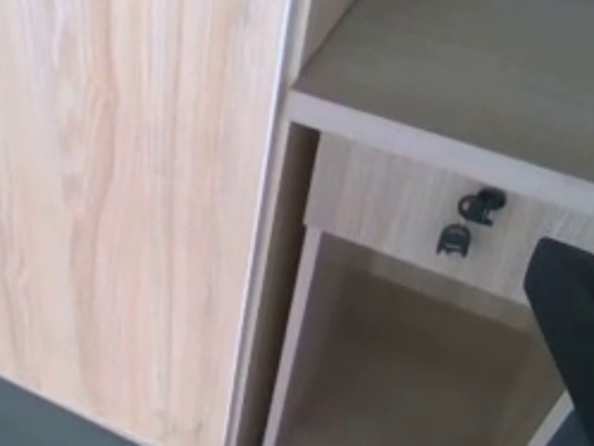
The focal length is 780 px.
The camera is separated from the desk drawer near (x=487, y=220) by 0.618 m.
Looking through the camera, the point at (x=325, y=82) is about 0.621 m away.
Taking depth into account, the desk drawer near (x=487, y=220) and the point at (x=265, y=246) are 0.195 m apart.
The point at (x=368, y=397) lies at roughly 1.040 m from the camera.
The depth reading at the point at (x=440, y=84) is 0.637 m.
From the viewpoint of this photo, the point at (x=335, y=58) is 0.644 m away.
